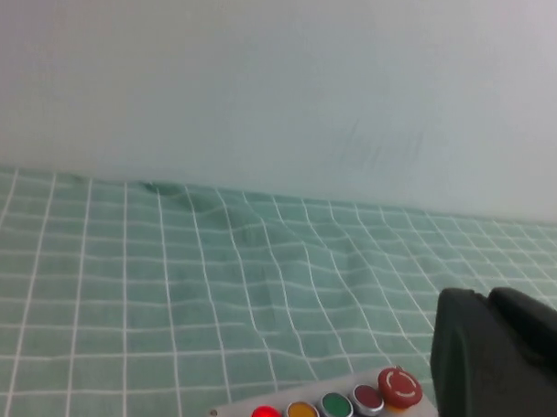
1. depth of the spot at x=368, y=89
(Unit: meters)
Approximately 0.802 meters.
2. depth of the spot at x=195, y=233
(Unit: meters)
Approximately 0.730 meters.
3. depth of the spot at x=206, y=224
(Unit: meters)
Approximately 0.753 meters.
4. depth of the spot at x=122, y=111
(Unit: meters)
Approximately 0.740 meters.
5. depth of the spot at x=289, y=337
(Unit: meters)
Approximately 0.608 meters.
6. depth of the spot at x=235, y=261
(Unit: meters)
Approximately 0.699 meters.
